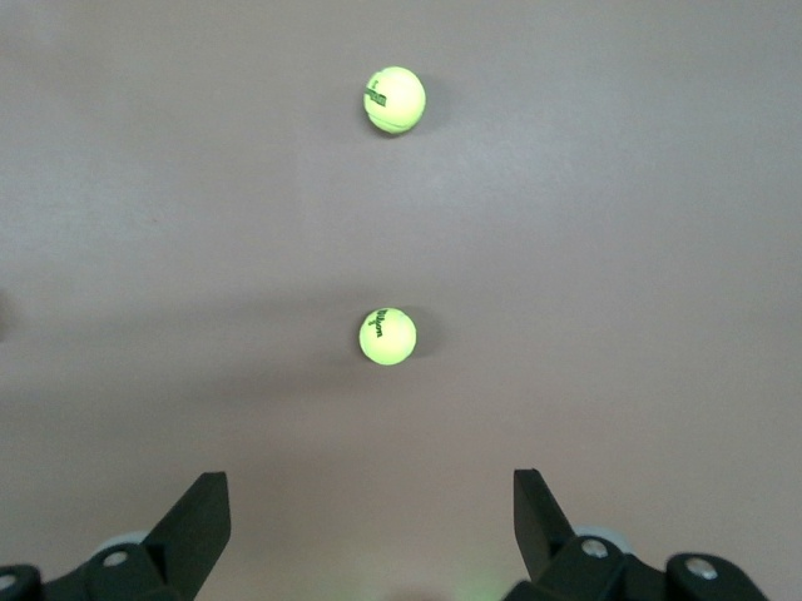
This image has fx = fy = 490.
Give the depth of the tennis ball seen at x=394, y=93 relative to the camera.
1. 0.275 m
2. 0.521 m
2
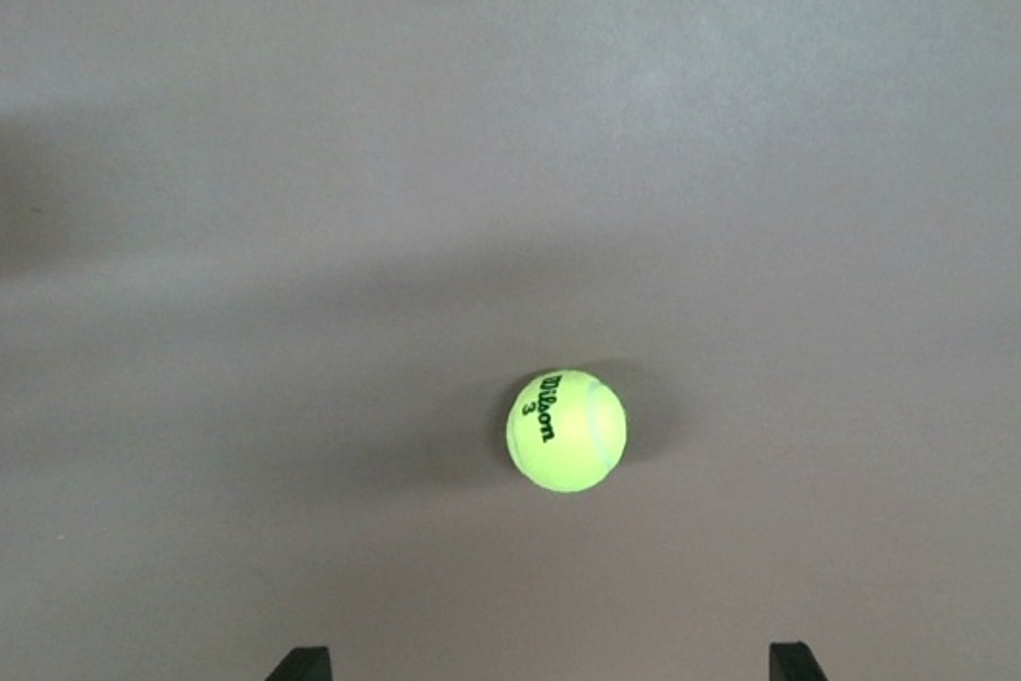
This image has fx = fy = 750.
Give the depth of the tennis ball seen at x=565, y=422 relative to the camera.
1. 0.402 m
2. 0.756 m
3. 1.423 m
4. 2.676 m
1
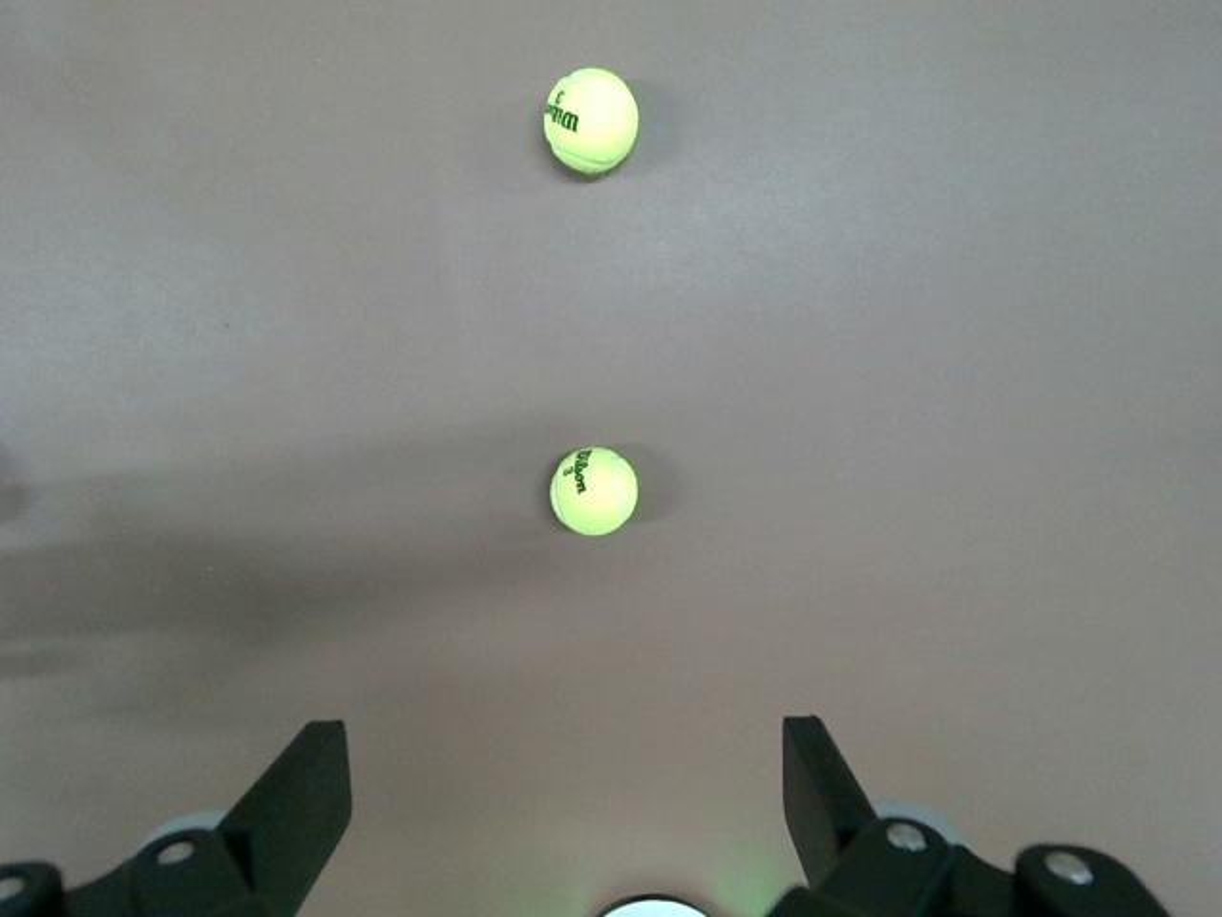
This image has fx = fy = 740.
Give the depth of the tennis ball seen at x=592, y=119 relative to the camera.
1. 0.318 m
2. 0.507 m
2
